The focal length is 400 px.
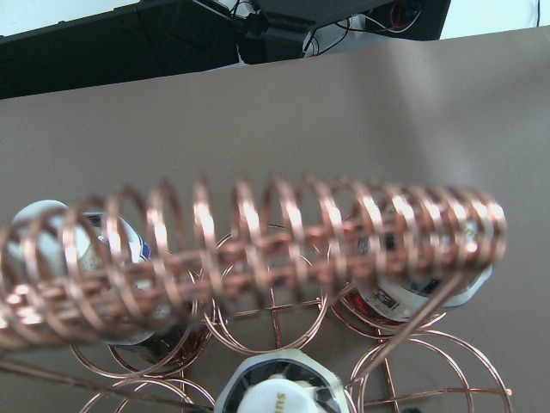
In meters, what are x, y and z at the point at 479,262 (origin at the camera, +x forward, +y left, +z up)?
(0.128, -0.065, -0.017)

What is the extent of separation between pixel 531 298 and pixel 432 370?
0.372ft

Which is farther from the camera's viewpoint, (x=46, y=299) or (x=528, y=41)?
(x=528, y=41)

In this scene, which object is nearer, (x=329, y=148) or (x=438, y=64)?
(x=329, y=148)

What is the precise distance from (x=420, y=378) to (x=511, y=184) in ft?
0.698

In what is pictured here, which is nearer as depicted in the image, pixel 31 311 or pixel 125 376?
pixel 31 311

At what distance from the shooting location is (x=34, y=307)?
0.111 metres

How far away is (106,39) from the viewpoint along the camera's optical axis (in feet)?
1.594

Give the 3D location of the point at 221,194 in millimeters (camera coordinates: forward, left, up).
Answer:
(414, 56, 14)

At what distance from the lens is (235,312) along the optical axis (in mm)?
366

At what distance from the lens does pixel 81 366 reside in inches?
14.01

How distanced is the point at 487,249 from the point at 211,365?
11.10 inches

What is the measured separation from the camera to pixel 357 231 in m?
0.133

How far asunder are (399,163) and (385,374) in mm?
206

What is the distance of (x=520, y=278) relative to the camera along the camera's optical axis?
36.4cm

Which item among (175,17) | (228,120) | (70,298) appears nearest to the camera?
(70,298)

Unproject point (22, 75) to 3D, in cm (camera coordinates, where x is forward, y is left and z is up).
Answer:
(49.7, 31.6, 16.7)

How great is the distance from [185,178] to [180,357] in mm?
180

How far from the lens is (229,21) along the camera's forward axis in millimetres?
516

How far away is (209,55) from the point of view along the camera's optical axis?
55.3cm

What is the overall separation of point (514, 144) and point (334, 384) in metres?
0.362

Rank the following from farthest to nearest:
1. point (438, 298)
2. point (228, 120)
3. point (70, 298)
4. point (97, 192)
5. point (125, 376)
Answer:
1. point (228, 120)
2. point (97, 192)
3. point (125, 376)
4. point (438, 298)
5. point (70, 298)

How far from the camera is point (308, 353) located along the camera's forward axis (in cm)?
34.9
